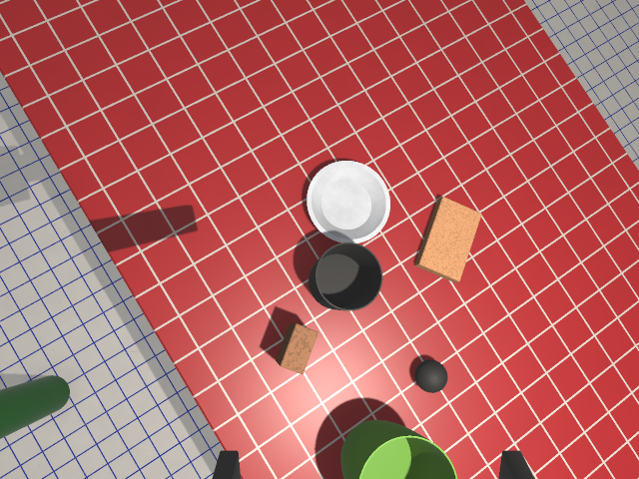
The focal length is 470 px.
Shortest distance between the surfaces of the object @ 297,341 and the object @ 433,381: 0.109 meters
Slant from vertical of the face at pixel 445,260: 90°
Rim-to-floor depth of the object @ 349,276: 0.054 meters
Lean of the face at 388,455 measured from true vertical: 90°
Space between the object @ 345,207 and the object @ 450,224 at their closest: 0.047 meters
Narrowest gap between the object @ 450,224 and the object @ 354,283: 0.056 meters
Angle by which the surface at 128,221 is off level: 0°
